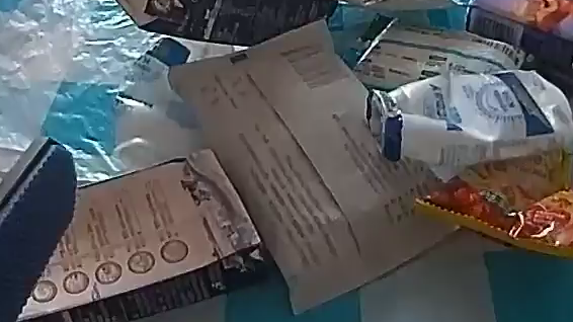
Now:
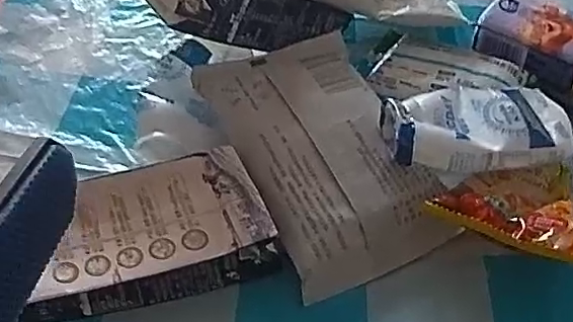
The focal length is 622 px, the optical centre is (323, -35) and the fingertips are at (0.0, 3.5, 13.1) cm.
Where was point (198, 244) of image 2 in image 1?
[178, 256]
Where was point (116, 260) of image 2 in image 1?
[95, 276]
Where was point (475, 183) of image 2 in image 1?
[470, 176]
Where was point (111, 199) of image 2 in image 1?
[90, 213]
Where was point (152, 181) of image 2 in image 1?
[130, 191]
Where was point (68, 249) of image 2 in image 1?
[50, 263]
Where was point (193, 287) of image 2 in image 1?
[177, 299]
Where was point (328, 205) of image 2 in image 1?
[314, 207]
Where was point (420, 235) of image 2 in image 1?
[414, 234]
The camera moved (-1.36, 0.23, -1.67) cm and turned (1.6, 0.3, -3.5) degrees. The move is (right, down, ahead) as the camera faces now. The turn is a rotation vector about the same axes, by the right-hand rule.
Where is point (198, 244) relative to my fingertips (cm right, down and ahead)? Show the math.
Same point in image 1: (178, 256)
Lens distortion: too large to triangulate
Estimated depth ≈ 23.5 cm
Right of the camera ≈ -5.1 cm
Down from the camera ≈ 11.5 cm
Offset = (right, down, depth) − fingertips = (-5.1, 11.5, 23.5) − (0.0, 3.5, 13.1) = (-5.1, 8.0, 10.4) cm
Would the fingertips close on that exact spot? no
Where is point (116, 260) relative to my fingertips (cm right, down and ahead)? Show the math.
Same point in image 1: (95, 276)
Lens distortion: too large to triangulate
Estimated depth ≈ 22.4 cm
Right of the camera ≈ -8.4 cm
Down from the camera ≈ 12.1 cm
Offset = (right, down, depth) − fingertips = (-8.4, 12.1, 22.4) − (0.0, 3.5, 13.1) = (-8.4, 8.6, 9.3) cm
Would the fingertips close on that exact spot? no
